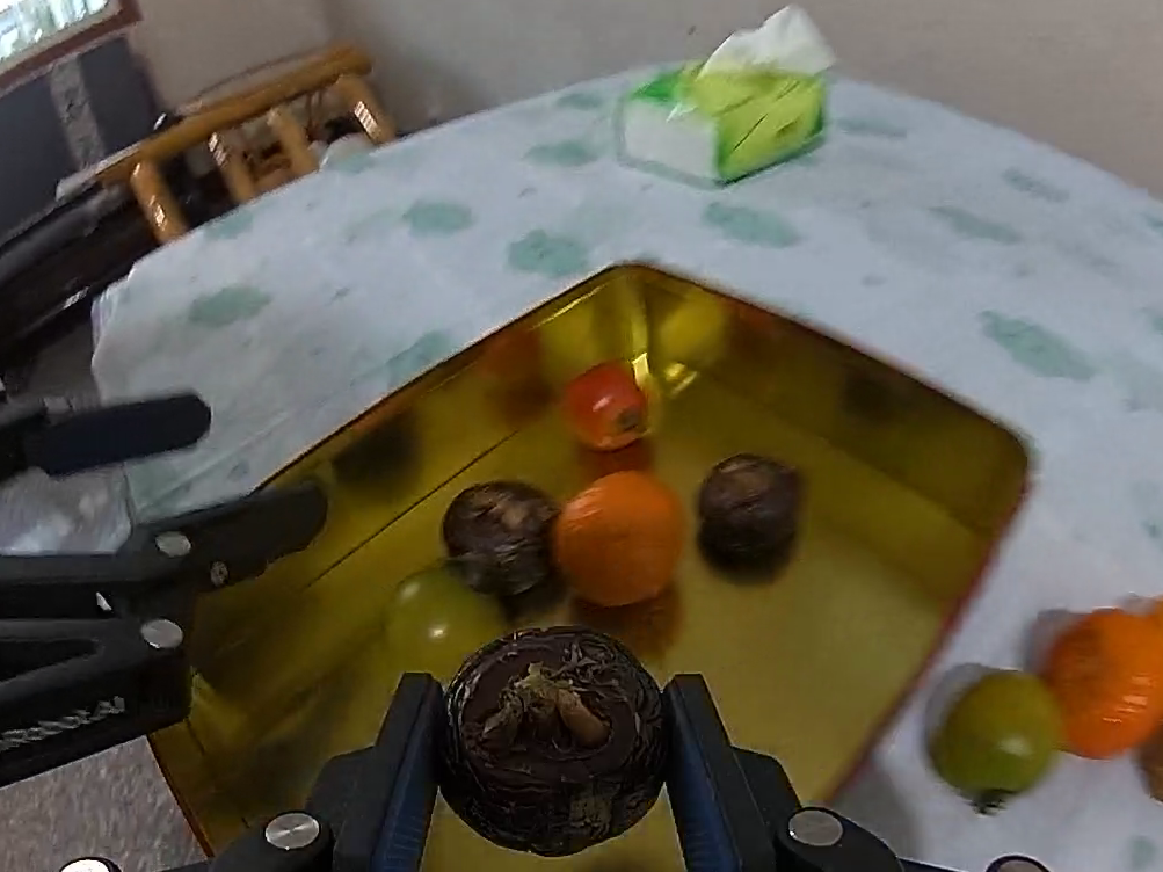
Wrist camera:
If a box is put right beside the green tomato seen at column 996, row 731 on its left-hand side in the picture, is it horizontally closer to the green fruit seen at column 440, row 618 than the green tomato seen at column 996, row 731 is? yes
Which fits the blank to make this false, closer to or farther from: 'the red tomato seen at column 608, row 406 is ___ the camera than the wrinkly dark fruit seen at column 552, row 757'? closer to
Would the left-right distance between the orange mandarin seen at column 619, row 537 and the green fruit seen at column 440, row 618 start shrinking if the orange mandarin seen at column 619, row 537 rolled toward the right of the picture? no
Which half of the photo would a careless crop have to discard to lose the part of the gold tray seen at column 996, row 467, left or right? right
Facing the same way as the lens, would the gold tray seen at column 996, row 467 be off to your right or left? right
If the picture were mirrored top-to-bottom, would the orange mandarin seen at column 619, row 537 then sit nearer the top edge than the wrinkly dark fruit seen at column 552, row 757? no
